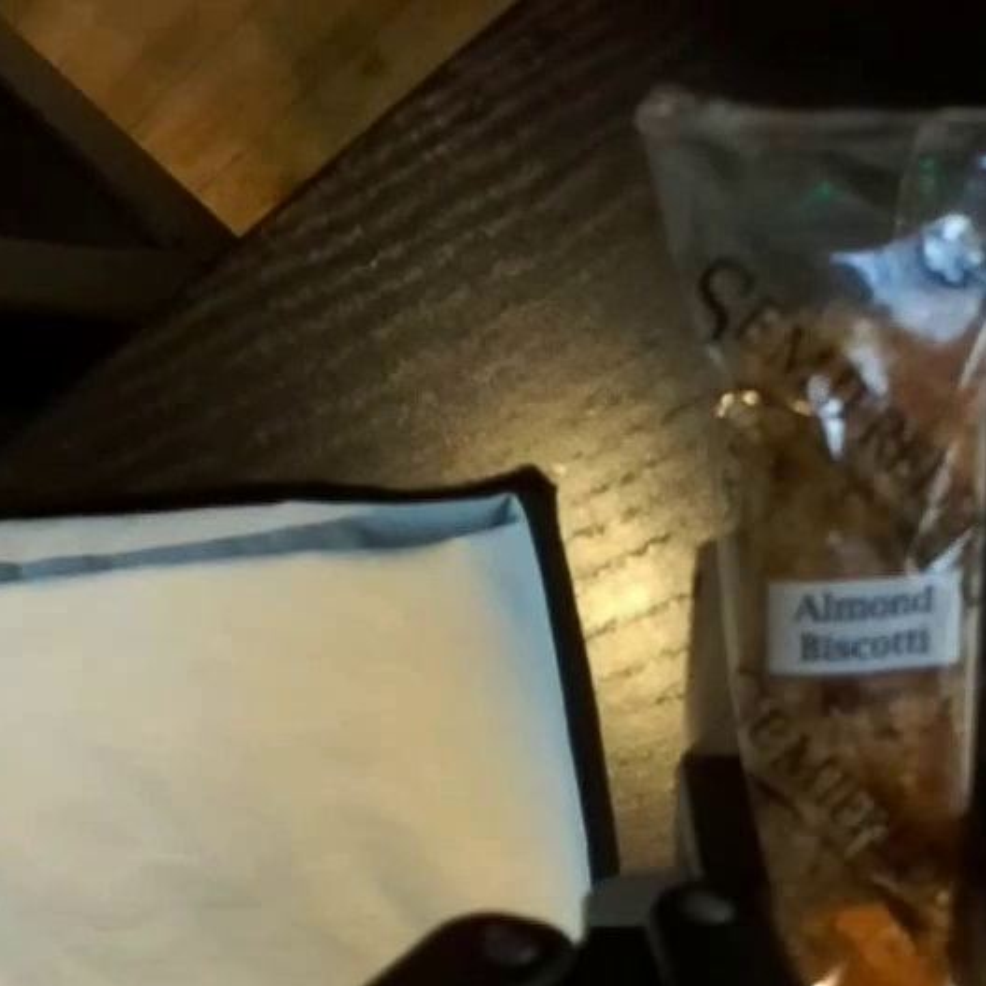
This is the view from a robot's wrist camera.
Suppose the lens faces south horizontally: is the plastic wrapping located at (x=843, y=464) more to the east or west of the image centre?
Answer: west
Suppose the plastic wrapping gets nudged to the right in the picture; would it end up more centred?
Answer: no
